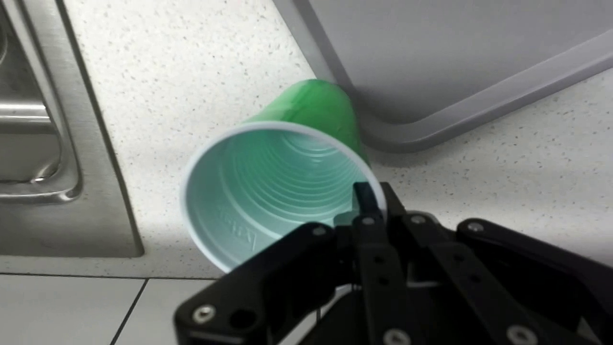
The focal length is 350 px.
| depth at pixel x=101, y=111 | 30.4 cm |
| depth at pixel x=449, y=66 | 27.1 cm |
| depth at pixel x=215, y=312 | 8.4 cm |
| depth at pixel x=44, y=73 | 28.6 cm |
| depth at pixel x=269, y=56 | 27.4 cm |
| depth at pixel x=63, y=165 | 33.9 cm |
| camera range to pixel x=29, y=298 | 38.9 cm |
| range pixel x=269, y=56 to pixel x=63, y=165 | 23.3 cm |
